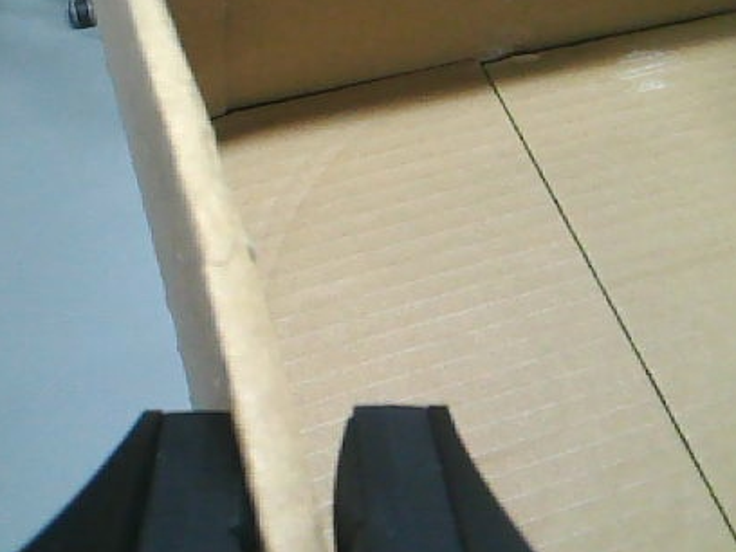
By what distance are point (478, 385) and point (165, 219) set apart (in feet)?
0.62

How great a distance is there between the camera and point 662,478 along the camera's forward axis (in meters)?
0.31

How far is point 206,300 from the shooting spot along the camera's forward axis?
0.362ft

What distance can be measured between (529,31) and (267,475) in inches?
11.61

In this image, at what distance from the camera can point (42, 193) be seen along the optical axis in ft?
3.34

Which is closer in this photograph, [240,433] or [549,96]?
[240,433]

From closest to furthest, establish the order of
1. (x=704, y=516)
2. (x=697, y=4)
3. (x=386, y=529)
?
(x=386, y=529) → (x=704, y=516) → (x=697, y=4)

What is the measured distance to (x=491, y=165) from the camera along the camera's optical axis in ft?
1.17

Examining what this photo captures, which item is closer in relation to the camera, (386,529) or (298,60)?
(386,529)

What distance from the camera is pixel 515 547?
0.09 metres

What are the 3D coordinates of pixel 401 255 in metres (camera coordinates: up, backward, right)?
(0.008, -0.333, 0.012)

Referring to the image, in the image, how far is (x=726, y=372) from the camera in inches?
13.12

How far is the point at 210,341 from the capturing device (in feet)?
0.38

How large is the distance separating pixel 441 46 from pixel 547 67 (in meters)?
0.05

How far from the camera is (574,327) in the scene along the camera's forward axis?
331 millimetres

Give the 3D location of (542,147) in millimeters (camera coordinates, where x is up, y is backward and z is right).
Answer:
(52, -364, 69)

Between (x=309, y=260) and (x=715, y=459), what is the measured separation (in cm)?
15.1

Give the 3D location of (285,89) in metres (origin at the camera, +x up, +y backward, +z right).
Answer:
(0.072, -0.340, -0.032)

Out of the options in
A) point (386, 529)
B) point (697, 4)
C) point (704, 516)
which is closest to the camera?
point (386, 529)

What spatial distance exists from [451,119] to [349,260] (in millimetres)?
77

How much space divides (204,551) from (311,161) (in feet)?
0.88

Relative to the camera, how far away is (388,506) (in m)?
0.09
